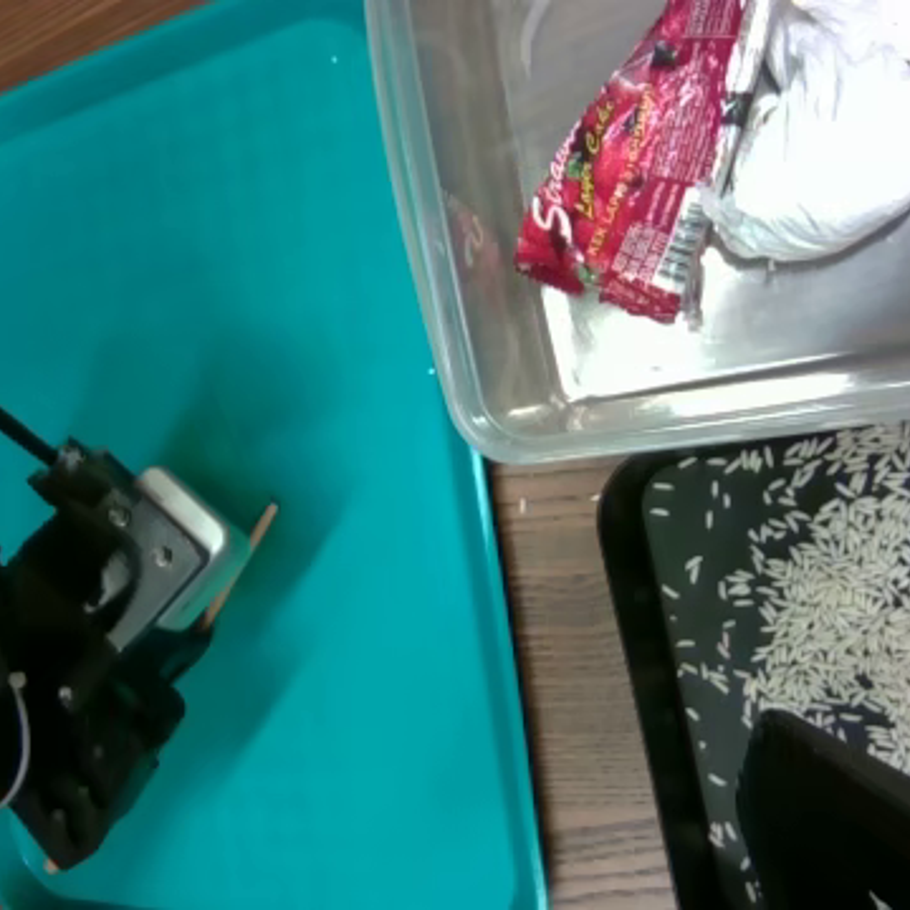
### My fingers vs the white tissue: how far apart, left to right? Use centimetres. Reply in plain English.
Maybe 14.0 centimeters right.

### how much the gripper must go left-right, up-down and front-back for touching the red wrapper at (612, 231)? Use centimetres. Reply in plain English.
Move the gripper 8.8 centimeters right, 2.5 centimeters up and 20.6 centimeters forward.

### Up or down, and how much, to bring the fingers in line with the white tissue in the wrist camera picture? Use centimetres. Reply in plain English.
5.9 centimeters up relative to the gripper axis.

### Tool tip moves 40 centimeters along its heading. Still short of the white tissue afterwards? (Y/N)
N

